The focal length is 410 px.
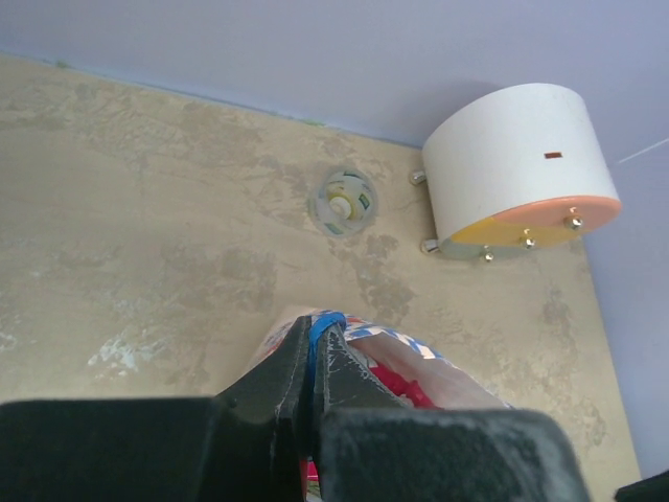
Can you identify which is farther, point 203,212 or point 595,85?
point 595,85

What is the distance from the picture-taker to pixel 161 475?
2.9 cm

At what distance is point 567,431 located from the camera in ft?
2.321

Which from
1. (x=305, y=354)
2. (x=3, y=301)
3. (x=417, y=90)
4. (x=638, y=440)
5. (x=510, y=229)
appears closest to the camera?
(x=305, y=354)

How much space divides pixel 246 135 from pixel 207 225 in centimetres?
15.3

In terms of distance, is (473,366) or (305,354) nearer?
(305,354)

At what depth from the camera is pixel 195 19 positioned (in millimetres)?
456

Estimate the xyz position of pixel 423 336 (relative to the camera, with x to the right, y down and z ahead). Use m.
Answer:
(0.129, 0.125, 0.625)

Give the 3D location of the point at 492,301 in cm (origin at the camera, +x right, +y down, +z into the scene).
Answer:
(27.0, 8.3, 71.4)

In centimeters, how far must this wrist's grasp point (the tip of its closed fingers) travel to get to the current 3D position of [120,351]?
37.7

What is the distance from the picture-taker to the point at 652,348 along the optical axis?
79.0 centimetres

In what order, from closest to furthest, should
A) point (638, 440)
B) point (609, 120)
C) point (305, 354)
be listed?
point (305, 354), point (609, 120), point (638, 440)

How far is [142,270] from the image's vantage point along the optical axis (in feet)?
1.543

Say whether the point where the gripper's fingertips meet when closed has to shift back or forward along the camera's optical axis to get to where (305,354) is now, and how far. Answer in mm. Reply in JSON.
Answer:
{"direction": "back", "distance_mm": 45}

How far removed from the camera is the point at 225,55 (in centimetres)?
51.0

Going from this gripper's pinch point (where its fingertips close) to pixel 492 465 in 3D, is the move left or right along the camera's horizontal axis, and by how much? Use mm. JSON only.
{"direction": "right", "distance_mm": 19}

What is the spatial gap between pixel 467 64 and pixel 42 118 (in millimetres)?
541

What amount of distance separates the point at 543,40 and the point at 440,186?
22.7 cm

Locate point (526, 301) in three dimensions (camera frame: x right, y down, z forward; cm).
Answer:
(34.7, 8.8, 75.3)

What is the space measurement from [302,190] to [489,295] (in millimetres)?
377

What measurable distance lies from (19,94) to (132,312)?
284 mm

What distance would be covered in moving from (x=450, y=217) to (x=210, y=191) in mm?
330

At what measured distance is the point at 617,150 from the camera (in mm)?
818

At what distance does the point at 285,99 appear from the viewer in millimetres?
599

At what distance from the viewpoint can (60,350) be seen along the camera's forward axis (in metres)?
0.412

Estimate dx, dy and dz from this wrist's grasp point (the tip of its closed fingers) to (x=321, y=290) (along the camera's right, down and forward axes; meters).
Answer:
(-0.018, 0.025, 0.421)

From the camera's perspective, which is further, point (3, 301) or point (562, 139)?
point (562, 139)
